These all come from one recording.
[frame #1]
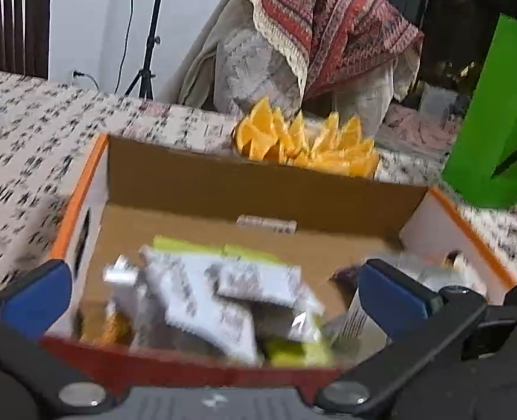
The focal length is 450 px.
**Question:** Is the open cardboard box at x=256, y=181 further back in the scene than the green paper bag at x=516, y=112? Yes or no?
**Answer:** no

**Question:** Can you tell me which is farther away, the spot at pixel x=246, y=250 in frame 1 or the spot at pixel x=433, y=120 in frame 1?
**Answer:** the spot at pixel x=433, y=120 in frame 1

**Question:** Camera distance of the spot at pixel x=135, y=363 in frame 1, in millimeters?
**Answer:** 191 millimeters

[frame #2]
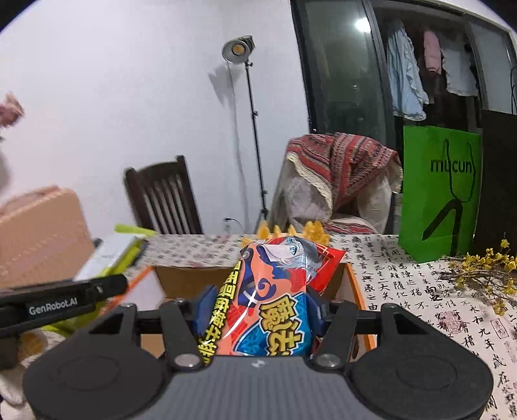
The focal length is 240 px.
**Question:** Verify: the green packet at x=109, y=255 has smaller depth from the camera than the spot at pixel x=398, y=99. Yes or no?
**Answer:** yes

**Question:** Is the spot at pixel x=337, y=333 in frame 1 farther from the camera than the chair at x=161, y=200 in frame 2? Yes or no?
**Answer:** no

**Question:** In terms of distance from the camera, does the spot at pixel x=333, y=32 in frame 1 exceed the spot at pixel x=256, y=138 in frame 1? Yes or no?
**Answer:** yes

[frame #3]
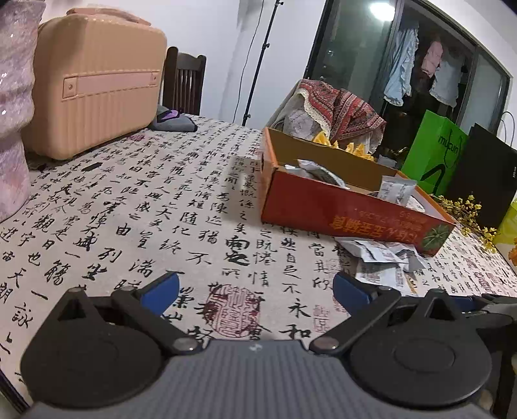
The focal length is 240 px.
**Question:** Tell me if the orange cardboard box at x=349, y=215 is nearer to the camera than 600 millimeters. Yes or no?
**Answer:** yes

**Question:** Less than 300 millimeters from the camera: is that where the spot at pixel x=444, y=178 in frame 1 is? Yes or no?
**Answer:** no

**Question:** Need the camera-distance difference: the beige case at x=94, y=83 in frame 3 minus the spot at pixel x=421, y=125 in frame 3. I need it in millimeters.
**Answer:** -331 millimeters

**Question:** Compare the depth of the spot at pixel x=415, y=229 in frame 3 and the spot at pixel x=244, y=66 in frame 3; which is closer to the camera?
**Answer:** the spot at pixel x=415, y=229 in frame 3

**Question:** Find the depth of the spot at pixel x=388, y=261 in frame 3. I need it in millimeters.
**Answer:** 232 millimeters

